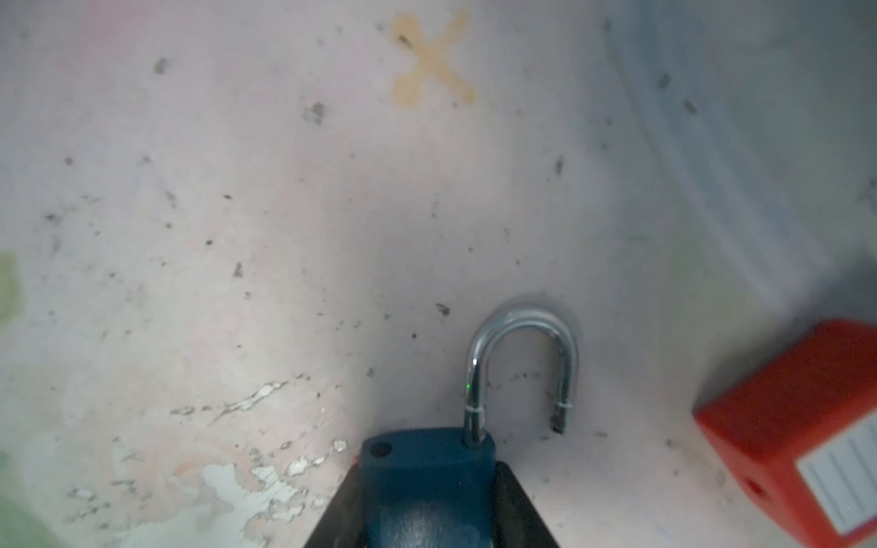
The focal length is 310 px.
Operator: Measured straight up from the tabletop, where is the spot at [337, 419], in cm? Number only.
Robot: 0.0
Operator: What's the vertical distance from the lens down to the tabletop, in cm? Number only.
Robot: 8.3
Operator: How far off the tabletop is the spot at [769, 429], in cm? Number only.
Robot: 1.6
